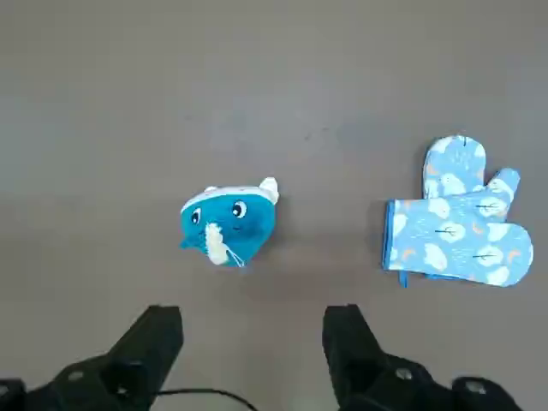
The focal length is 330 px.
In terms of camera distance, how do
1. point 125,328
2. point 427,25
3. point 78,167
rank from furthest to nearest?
point 125,328 → point 78,167 → point 427,25

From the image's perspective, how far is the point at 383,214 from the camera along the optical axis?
616 mm

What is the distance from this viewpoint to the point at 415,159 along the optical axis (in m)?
0.60

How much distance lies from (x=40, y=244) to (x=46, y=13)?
424 mm

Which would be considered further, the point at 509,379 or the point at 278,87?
the point at 509,379

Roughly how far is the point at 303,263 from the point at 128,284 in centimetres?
34.6

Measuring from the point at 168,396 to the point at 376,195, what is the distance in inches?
22.87

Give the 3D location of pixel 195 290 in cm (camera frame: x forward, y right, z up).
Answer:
(64.5, -15.8, -15.9)

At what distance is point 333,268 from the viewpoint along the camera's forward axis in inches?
24.89

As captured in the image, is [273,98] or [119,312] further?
[119,312]

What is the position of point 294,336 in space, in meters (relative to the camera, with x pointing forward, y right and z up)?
(0.652, 0.036, -0.251)

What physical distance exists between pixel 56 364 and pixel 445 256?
2.602ft

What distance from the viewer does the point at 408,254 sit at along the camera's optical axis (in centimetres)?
59.1

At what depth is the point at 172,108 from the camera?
60.1 centimetres

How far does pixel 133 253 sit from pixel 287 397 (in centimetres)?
42.3

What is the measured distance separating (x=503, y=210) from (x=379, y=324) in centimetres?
31.0

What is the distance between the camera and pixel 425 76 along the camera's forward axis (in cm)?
58.3

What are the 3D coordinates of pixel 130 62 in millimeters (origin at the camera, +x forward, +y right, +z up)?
(592, -263, 263)

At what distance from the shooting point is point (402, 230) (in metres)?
0.59

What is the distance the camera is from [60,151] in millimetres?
616

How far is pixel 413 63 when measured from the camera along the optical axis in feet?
1.91

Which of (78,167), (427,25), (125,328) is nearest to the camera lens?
(427,25)

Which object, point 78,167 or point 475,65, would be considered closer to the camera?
point 475,65
